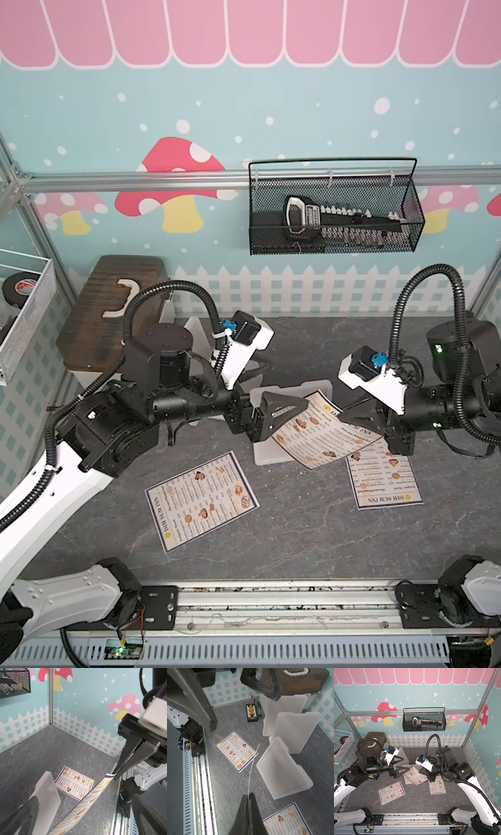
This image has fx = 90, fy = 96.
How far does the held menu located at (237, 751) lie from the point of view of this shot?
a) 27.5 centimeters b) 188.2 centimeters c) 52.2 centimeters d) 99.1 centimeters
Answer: c
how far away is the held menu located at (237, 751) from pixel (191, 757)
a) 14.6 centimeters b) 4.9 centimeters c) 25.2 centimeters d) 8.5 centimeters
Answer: c
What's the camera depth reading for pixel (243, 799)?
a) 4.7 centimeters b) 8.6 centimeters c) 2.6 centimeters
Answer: b
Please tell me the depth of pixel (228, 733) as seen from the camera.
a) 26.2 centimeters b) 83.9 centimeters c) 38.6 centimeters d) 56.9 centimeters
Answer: d
